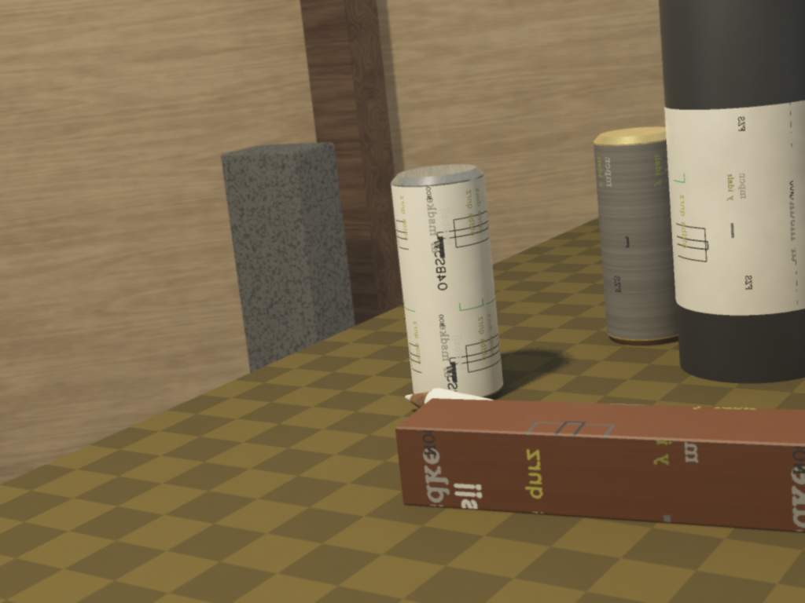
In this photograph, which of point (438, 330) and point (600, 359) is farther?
point (600, 359)

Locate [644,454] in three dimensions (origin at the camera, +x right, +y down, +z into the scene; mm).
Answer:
(103, 65, 551)

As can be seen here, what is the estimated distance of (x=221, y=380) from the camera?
130.64 inches

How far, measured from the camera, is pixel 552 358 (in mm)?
820

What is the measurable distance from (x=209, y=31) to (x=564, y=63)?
88.2cm

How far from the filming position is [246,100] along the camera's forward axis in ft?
10.421

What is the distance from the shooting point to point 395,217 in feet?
2.413

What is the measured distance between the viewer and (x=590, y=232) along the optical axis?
1.219m

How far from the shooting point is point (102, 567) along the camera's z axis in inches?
22.56

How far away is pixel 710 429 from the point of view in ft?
1.809

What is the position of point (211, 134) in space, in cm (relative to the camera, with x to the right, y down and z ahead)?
(-46.9, -41.1, 318.4)

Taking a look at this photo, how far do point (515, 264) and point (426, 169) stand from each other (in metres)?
0.380

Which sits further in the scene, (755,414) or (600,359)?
(600,359)

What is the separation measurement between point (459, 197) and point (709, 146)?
5.48 inches

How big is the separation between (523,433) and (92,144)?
2.743m

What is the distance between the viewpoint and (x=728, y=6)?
0.683 metres

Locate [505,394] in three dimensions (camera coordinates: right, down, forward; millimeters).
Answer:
(60, 54, 757)

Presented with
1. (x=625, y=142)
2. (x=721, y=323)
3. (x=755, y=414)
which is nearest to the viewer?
(x=755, y=414)

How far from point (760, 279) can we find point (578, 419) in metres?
0.189

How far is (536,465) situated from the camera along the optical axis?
1.882 feet

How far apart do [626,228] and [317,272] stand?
1656 mm

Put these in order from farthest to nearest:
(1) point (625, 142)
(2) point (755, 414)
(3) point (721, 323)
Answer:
(1) point (625, 142), (3) point (721, 323), (2) point (755, 414)
